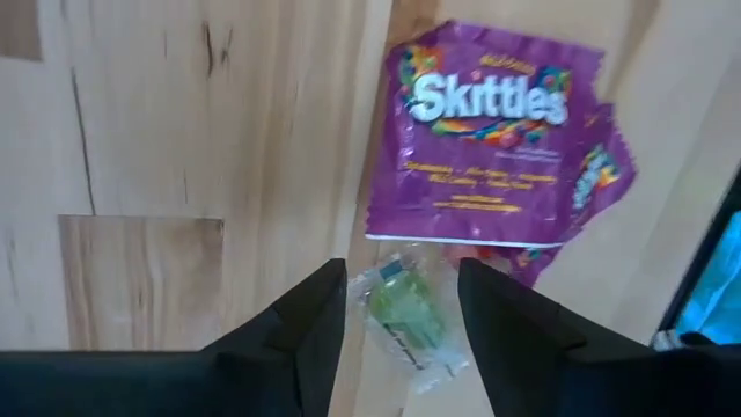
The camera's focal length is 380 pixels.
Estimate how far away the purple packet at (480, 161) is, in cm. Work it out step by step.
Real size ~ 7.4 cm
Endpoints: (471, 244), (497, 29)
Apparent size = sqrt((497 - 471)**2 + (244 - 29)**2) = 217 px
Depth = focal length * real size / apparent size = 380 * 7.4 / 217 = 13.0 cm
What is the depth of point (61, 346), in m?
0.12
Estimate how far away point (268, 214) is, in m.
0.12
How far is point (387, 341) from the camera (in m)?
0.16
